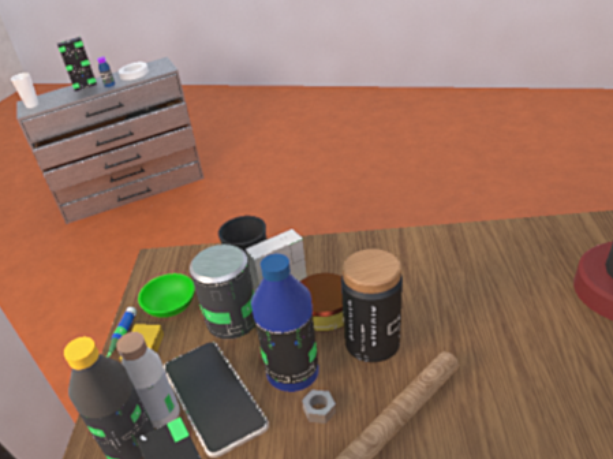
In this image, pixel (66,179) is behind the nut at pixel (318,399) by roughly 145 cm.
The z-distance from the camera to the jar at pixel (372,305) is 59 cm.
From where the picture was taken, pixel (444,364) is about 62 cm away.
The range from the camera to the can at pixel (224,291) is 65 cm.
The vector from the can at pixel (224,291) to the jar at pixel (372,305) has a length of 18 cm.
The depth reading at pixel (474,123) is 253 cm.
